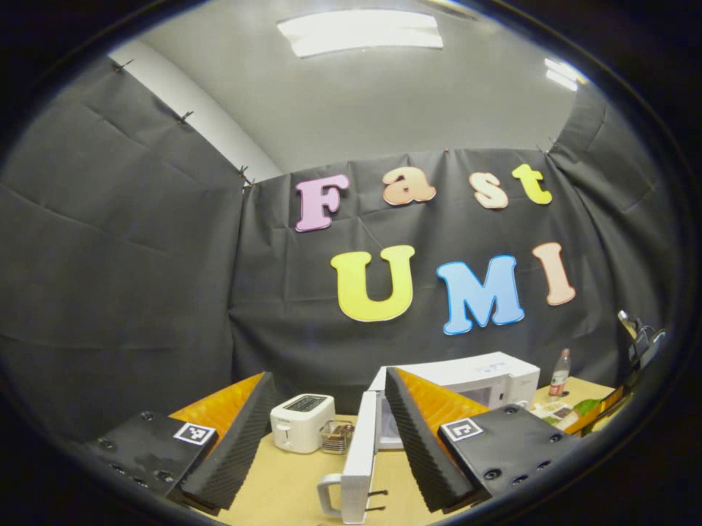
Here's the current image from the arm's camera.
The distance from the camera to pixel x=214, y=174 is 1.043 metres.
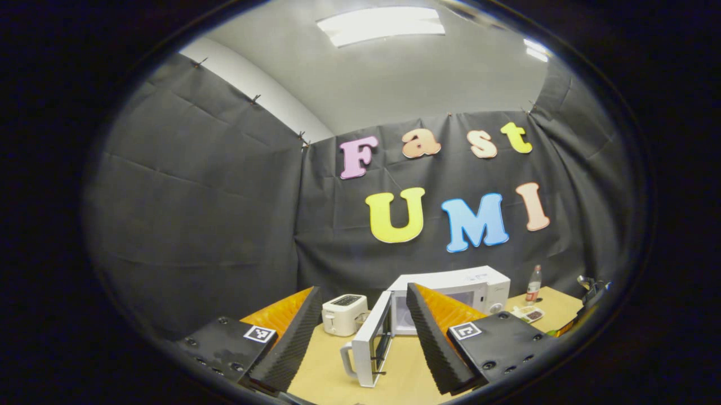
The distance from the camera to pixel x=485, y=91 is 1.505 metres.
